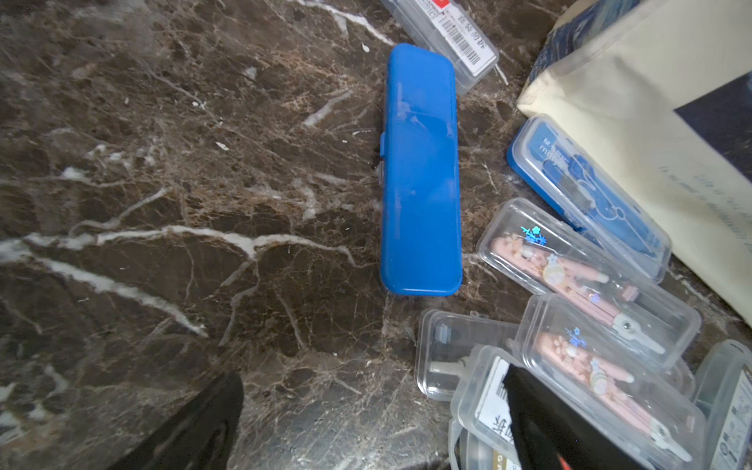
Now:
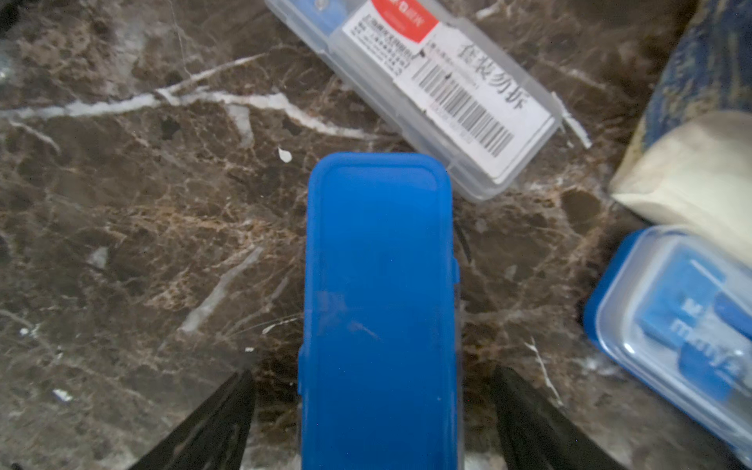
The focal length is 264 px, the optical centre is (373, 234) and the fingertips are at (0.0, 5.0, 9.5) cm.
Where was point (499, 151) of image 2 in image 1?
[475, 63]
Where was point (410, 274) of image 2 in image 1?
[440, 100]
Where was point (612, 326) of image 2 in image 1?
[518, 151]
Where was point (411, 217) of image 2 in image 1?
[440, 77]
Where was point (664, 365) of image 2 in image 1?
[537, 166]
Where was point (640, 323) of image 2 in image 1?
[529, 147]
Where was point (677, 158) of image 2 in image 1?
[541, 89]
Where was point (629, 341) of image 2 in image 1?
[524, 156]
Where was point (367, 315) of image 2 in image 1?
[420, 116]
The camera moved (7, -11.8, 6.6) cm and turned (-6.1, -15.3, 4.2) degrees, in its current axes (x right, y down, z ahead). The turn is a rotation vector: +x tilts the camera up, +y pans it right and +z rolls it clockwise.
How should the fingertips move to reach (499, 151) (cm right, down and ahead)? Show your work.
Same point in image 1: (475, 63)
Lens distortion: small, but non-square pixels can throw off triangulation
Depth by eye ≈ 8.9 cm
Right of the camera ≈ 4.3 cm
Down from the camera ≈ -2.6 cm
From the fingertips = (right, down, depth) - fingertips = (4.3, -2.6, 8.9) - (0.0, 5.0, 9.5) = (4.3, -7.6, -0.6) cm
Between the fingers? no
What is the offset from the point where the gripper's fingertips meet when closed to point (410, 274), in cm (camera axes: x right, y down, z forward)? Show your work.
Same point in image 1: (440, 100)
Lens distortion: small, but non-square pixels can throw off triangulation
Depth by eye ≈ 8.3 cm
Right of the camera = (x - centre x) · depth / focal length = (410 - 373) · 8.3 / 264 = 1.2 cm
Down from the camera = (y - centre y) · depth / focal length = (274 - 234) · 8.3 / 264 = 1.3 cm
From the fingertips = (right, down, depth) - fingertips = (1.2, 1.3, 8.3) - (0.0, 5.0, 9.5) = (1.2, -3.7, -1.2) cm
Between the fingers? no
